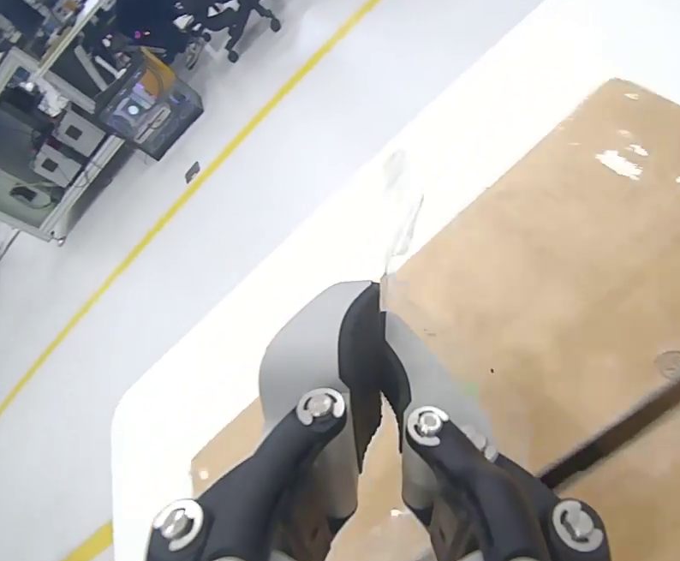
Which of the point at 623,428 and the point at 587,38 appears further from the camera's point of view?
the point at 587,38

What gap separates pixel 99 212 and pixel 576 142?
10.927ft

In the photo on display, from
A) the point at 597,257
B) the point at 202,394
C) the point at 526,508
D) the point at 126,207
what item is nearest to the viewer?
the point at 526,508

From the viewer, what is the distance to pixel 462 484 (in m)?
0.072

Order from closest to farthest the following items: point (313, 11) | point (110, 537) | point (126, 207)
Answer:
point (110, 537), point (313, 11), point (126, 207)

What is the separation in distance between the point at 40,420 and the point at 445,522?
280.8cm

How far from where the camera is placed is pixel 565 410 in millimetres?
132

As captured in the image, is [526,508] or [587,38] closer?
[526,508]

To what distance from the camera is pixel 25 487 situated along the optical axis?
2049 mm

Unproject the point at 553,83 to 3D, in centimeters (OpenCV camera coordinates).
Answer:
(21.3, -19.8, 40.0)

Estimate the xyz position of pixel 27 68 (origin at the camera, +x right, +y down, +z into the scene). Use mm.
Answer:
(-1780, -1210, 2485)

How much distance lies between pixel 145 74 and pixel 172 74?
0.523ft

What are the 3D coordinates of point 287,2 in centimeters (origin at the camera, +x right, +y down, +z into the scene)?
(-31.7, -168.4, 260.9)

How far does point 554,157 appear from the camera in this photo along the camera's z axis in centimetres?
17.9

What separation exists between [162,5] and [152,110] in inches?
31.10

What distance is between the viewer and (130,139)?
262.6cm

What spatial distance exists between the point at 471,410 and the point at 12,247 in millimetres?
5157

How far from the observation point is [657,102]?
160 millimetres

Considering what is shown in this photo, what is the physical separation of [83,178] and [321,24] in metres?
1.944

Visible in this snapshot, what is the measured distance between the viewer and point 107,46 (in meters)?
2.702

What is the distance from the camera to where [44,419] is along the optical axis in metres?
2.217

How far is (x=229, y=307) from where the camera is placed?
577 millimetres
